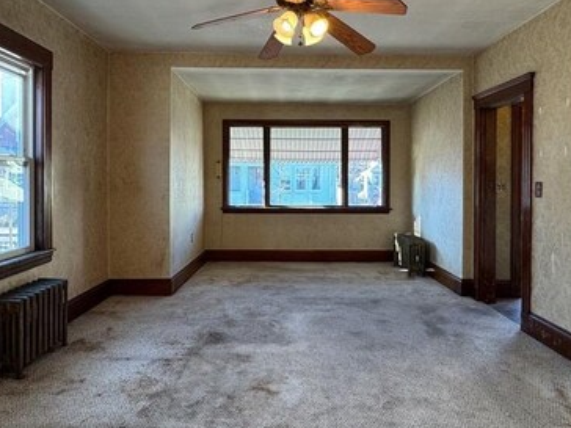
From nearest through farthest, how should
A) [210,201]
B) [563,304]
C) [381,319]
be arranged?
[563,304] < [381,319] < [210,201]

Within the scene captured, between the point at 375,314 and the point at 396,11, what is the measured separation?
2780 millimetres

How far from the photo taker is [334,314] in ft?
14.2

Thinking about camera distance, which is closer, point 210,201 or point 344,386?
point 344,386

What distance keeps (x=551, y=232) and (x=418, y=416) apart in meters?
1.93

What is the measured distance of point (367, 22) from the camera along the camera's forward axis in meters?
3.80

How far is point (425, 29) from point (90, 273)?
395 cm

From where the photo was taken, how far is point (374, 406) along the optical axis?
8.37 feet

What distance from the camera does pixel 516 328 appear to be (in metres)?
3.93

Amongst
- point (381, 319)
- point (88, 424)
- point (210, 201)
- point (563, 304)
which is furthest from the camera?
point (210, 201)

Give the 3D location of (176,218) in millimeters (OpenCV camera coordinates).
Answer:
(-1277, 48, 5260)

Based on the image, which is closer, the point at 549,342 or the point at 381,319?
the point at 549,342

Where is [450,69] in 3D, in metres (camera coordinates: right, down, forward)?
(1.81, -1.58, 4.85)

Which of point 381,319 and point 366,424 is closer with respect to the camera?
point 366,424

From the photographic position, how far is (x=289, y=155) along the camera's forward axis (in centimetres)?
734

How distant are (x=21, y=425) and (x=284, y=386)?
1.42 meters

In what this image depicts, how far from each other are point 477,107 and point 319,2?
287cm

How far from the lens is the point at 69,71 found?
398cm

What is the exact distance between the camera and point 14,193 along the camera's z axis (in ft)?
11.1

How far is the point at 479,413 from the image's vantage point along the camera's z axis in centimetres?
248

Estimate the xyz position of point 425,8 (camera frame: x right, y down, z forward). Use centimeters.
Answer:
(112, -164, 352)

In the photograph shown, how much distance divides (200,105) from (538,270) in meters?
5.14

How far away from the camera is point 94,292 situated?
450cm
